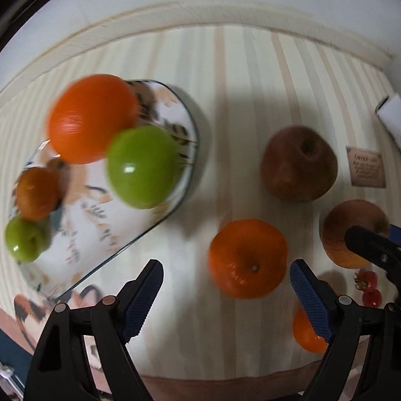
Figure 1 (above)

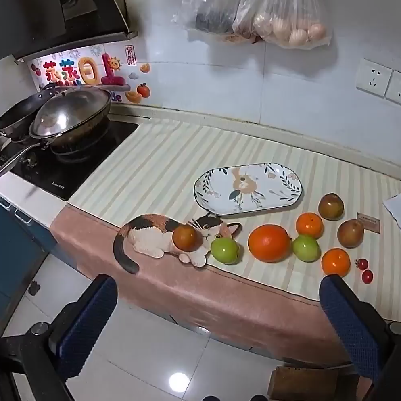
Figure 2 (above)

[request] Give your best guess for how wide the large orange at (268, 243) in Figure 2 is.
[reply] Probably around 9.2 centimeters.
